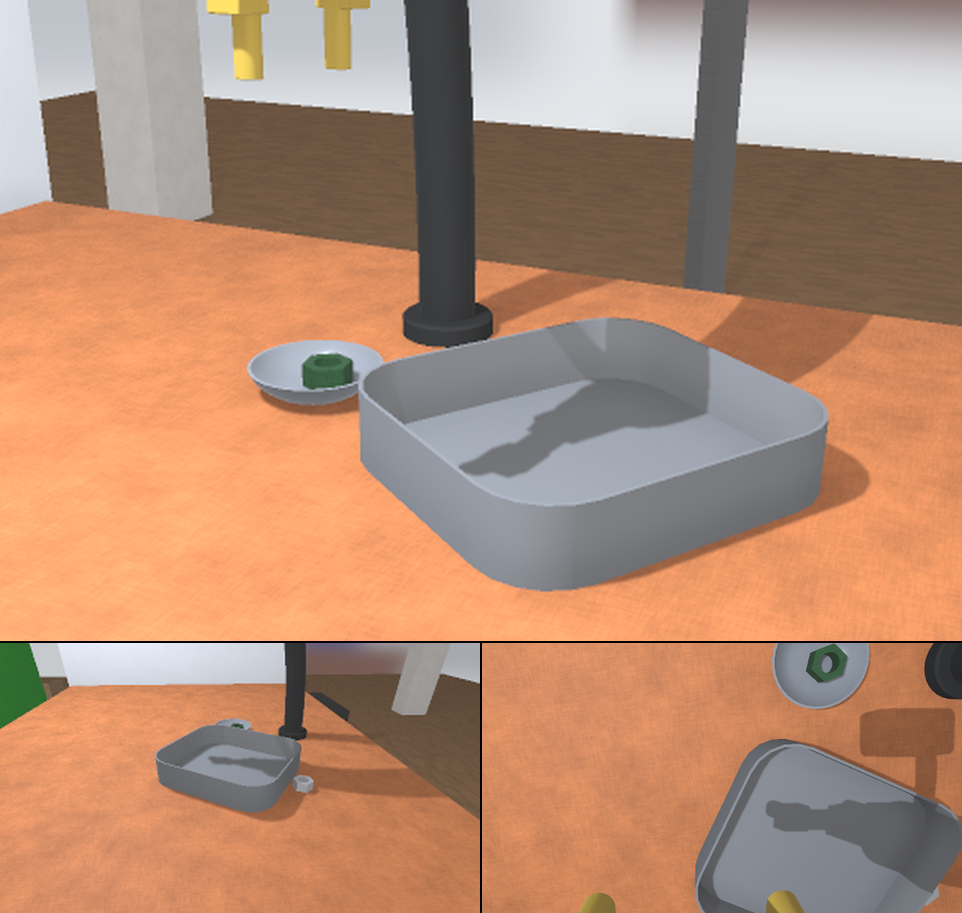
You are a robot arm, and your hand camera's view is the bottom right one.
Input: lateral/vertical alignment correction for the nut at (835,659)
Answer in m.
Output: Right by 0.180 m, up by 0.145 m
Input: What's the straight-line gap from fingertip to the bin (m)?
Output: 0.372 m
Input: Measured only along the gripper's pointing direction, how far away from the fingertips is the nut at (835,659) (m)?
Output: 0.279 m
